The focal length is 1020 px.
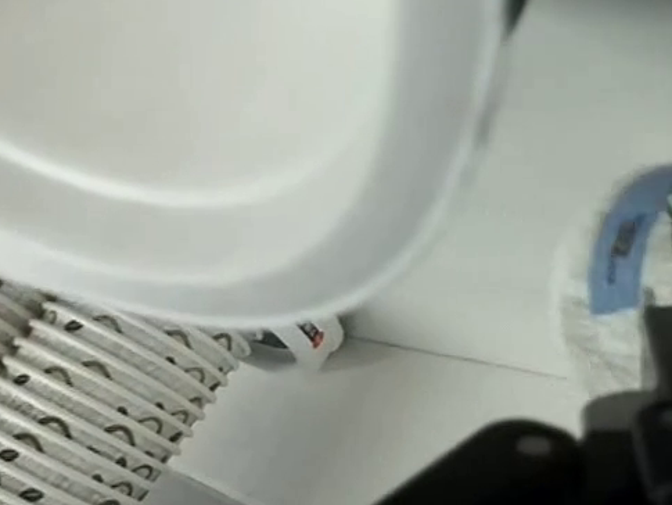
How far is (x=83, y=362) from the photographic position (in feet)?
1.546

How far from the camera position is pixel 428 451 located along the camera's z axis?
0.485 m

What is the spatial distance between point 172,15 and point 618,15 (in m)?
0.098

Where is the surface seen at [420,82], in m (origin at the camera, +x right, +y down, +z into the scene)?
(0.005, -0.011, 0.065)

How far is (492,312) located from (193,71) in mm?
297

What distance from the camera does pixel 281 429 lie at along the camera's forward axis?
593 mm

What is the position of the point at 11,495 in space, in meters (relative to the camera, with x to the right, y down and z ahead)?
(-0.128, 0.099, 0.453)

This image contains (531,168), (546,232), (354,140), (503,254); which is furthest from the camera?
(503,254)

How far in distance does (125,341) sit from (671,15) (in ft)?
1.095

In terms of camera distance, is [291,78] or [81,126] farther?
[81,126]

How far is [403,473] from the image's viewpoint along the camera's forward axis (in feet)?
1.613

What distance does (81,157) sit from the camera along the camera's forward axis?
141 millimetres

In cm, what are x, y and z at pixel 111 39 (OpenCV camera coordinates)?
(-2.9, -2.8, 14.4)

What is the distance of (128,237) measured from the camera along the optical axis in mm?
132

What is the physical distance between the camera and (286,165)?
0.358ft

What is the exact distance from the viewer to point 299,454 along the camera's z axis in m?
0.568

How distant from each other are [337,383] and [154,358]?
13.0 cm

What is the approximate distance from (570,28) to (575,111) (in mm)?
33

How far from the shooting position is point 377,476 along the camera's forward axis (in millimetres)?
506

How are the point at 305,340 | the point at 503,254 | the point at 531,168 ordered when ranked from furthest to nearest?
1. the point at 305,340
2. the point at 503,254
3. the point at 531,168

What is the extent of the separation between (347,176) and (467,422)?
1.324 feet

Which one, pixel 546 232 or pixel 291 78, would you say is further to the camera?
pixel 546 232
